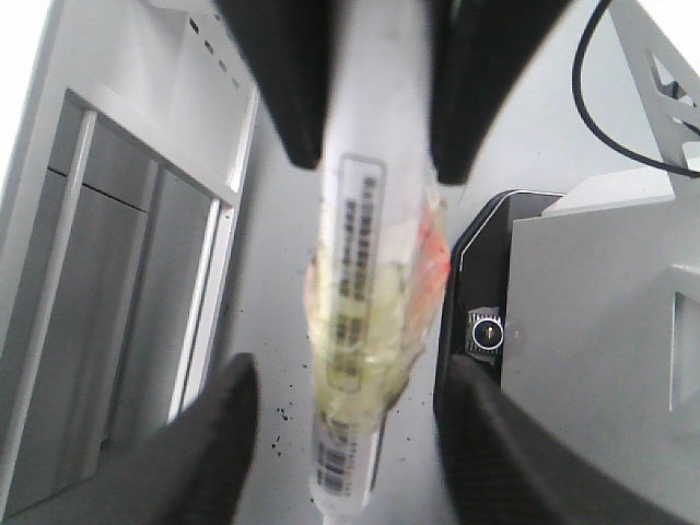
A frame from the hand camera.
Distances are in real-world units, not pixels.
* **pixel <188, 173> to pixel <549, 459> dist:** 51.2 centimeters
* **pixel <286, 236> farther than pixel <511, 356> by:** 27.9 centimeters
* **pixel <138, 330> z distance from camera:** 104.5 centimeters
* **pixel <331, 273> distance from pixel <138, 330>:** 106.1 centimeters
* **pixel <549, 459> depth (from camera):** 7.7 centimeters
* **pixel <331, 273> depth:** 8.0 centimeters
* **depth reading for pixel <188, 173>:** 54.2 centimeters
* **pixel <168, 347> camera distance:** 104.2 centimeters
